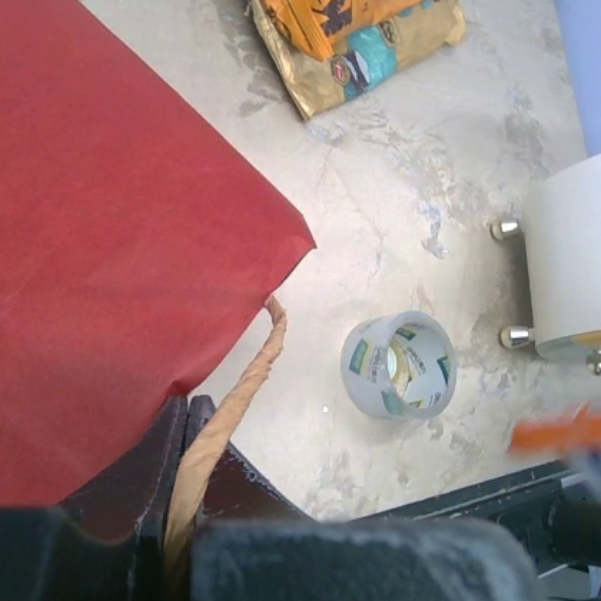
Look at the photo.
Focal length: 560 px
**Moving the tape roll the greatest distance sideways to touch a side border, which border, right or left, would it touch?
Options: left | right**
left

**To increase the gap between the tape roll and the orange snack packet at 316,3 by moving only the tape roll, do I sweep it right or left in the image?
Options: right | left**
right

